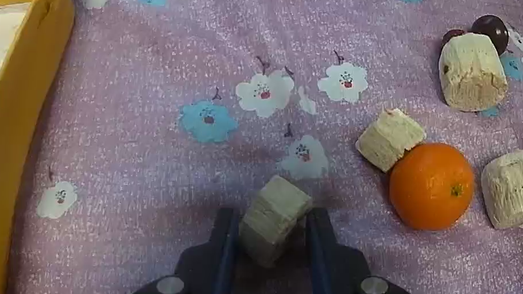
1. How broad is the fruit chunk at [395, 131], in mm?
About 24 mm.
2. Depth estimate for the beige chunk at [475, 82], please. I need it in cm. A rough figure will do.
It's 15 cm away.
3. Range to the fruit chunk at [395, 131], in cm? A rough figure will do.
The fruit chunk at [395, 131] sits about 13 cm away.
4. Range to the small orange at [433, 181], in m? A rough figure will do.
The camera is 0.12 m from the small orange at [433, 181].
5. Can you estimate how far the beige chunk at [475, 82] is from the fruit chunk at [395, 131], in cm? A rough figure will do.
Best guess: 6 cm.
